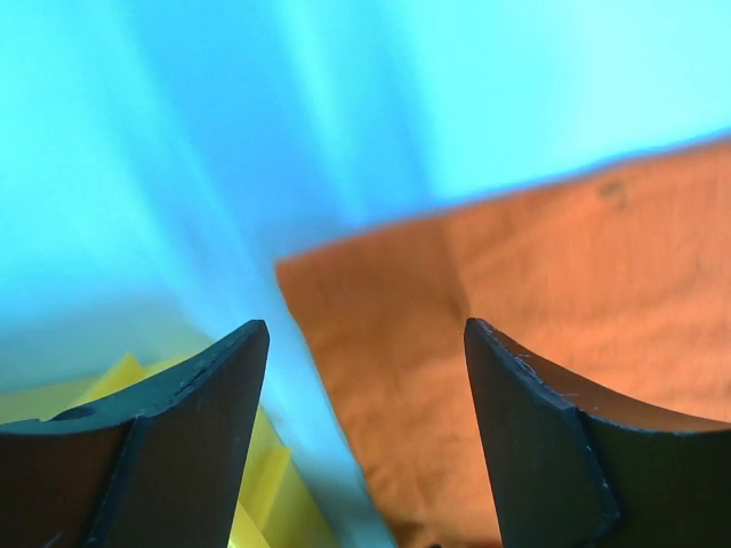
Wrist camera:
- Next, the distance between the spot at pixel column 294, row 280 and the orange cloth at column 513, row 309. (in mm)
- 77 mm
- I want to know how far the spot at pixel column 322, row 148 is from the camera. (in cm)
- 13.6 cm, roughly.
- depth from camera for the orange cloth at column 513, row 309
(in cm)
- About 15.3 cm.
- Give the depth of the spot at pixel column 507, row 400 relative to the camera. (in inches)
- It's about 4.1 in away.
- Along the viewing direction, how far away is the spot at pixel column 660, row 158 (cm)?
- The depth is 12.3 cm.
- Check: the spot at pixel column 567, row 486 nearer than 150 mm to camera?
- Yes
